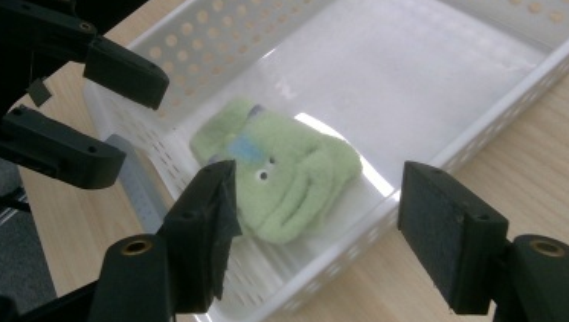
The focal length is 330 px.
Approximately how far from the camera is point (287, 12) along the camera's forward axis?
0.963 feet

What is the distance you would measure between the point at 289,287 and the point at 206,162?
12.8 cm

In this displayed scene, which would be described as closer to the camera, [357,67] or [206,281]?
[206,281]

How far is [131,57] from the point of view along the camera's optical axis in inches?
6.81

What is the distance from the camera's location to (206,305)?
0.073 meters

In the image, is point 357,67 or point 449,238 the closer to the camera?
point 449,238

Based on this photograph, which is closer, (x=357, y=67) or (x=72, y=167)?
(x=72, y=167)

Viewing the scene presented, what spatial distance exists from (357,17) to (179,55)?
0.522 feet

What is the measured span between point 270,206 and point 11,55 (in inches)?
6.29

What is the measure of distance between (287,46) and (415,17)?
0.370 ft

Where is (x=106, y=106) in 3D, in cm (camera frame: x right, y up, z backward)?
(-12.1, 3.7, -22.6)

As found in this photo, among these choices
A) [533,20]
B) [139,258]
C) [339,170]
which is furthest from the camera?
[533,20]

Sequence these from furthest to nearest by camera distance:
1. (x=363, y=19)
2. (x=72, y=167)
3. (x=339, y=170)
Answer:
(x=363, y=19) > (x=339, y=170) > (x=72, y=167)

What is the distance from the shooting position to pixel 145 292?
5.5 cm

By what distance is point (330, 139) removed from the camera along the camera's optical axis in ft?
0.663

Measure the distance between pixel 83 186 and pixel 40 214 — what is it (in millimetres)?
227

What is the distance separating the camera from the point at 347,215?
224 millimetres

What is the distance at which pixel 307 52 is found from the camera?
0.968 feet

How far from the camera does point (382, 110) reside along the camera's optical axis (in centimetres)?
25.0

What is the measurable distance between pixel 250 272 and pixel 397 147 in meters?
0.134

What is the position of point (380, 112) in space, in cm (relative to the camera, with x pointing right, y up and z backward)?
(7.3, 3.7, -24.9)

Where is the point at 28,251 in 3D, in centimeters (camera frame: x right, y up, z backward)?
(-84.9, -29.9, -109.9)

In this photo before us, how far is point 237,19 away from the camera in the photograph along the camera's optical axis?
270 millimetres
